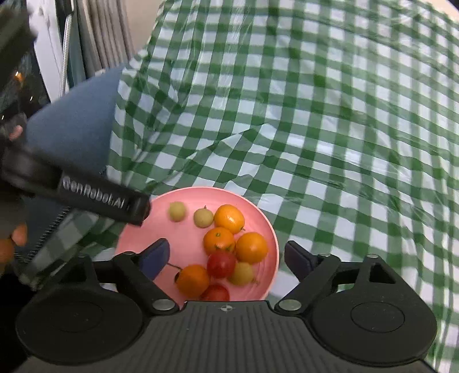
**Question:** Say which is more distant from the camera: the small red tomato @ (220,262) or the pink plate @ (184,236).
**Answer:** pink plate

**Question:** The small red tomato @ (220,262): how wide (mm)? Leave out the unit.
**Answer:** 30

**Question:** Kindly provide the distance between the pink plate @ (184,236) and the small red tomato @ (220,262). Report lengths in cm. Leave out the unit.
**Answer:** 7.6

